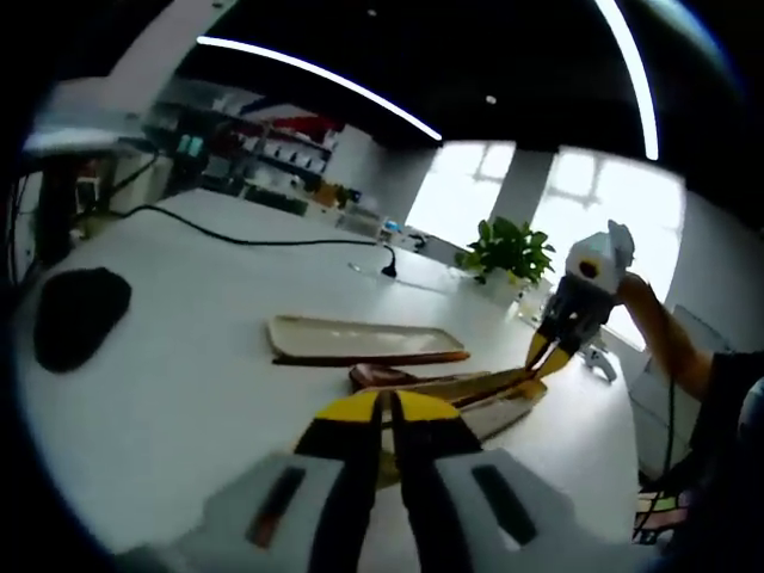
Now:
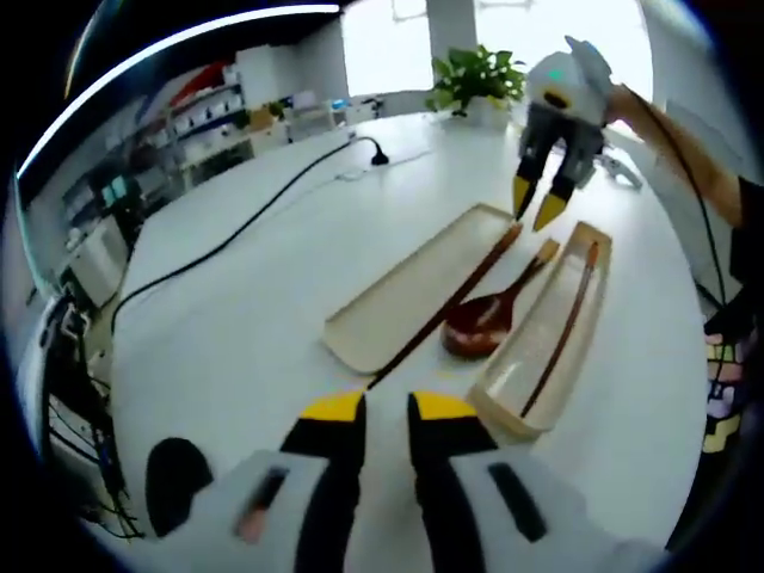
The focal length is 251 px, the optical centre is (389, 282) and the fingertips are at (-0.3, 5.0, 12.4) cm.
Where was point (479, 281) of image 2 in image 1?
[410, 364]
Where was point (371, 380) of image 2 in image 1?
[278, 357]
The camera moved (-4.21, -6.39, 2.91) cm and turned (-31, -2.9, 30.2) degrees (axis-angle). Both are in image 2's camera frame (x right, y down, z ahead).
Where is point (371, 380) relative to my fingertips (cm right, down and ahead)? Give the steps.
Same point in image 1: (278, 357)
Lens distortion: too large to triangulate
Depth: about 14.4 cm
Right of the camera: about -1.1 cm
Down from the camera: about 5.9 cm
From the fingertips = (right, down, depth) - fingertips = (-1.1, 5.9, 14.4) - (-0.3, 5.0, 12.4) = (-0.8, 0.9, 2.0) cm
Between the fingers? no
